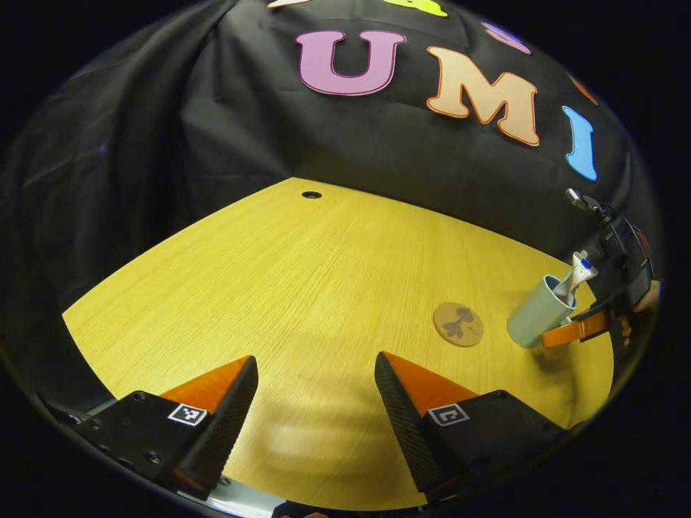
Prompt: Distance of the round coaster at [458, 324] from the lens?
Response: 27 cm

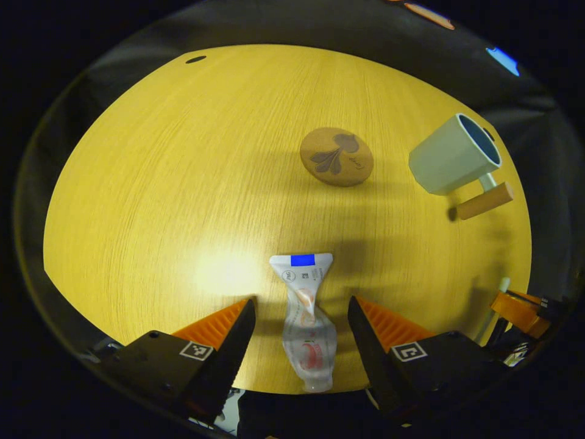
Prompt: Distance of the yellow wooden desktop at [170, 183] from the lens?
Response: 17 cm

